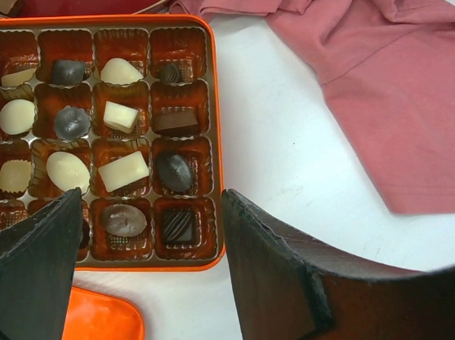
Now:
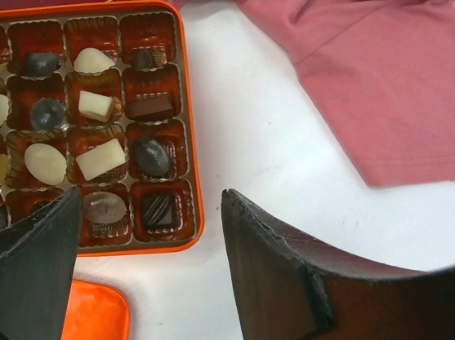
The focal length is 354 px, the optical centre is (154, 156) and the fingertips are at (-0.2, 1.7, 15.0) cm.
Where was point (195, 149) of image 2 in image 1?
[221, 168]
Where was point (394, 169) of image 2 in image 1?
[418, 197]
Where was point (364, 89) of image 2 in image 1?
[392, 114]
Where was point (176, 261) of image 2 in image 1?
[196, 280]
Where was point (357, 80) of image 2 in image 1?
[385, 104]
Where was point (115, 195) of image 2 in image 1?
[136, 208]
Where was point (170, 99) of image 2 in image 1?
[195, 114]
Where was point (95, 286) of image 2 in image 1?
[110, 299]
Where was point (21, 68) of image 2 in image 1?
[48, 75]
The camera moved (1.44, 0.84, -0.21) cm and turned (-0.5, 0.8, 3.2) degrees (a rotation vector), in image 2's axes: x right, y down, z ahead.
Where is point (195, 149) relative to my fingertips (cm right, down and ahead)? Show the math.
Match in image 1: (221, 168)
Lens distortion: small
With the camera's turn undone = (221, 168) rotated by (0.5, -0.8, -3.2) degrees = (216, 161)
Disparity in x = 216 - 195 = 21 px
Pixels from centre = 216 - 154 = 62 px
Depth = (focal length * move right - pixels from centre * move ahead) / disparity = (354 * 1.44 - 62 * (-0.21)) / 21 = (509.76 - (-13.02)) / 21 = 522.78 / 21 = 24.9 cm
Right of the camera = (x - centre x) * depth / focal length = (195 - 154) * 24.9 / 354 = 2.9 cm
Down from the camera = (y - centre y) * depth / focal length = (149 - 156) * 24.9 / 354 = -0.5 cm
From the fingertips = (right, down, depth) - fingertips = (2.9, -0.5, 24.9) - (-0.2, 1.7, 15.0) = (3.1, -2.2, 9.9) cm
Between the fingers? no
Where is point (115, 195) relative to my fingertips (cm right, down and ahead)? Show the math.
Match in image 1: (136, 208)
Lens distortion: small
With the camera's turn undone = (136, 208) rotated by (0.5, -0.8, -3.2) degrees = (134, 206)
Disparity in x = 134 - 115 = 19 px
Pixels from centre = 134 - 154 = -20 px
Depth = (focal length * move right - pixels from centre * move ahead) / disparity = (354 * 1.44 - (-20) * (-0.21)) / 19 = (509.76 - 4.2) / 19 = 505.56 / 19 = 26.6 cm
Right of the camera = (x - centre x) * depth / focal length = (115 - 154) * 26.6 / 354 = -2.9 cm
Down from the camera = (y - centre y) * depth / focal length = (195 - 156) * 26.6 / 354 = 2.9 cm
From the fingertips = (right, down, depth) - fingertips = (-2.9, 2.9, 26.6) - (-0.2, 1.7, 15.0) = (-2.7, 1.2, 11.6) cm
Between the fingers? no
